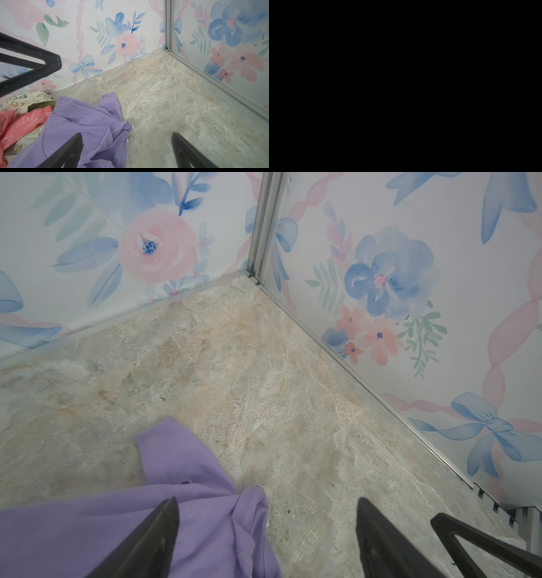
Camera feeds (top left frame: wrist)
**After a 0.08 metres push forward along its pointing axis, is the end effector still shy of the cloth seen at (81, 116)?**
Yes.

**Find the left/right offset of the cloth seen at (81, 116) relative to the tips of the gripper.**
13.8 centimetres left.

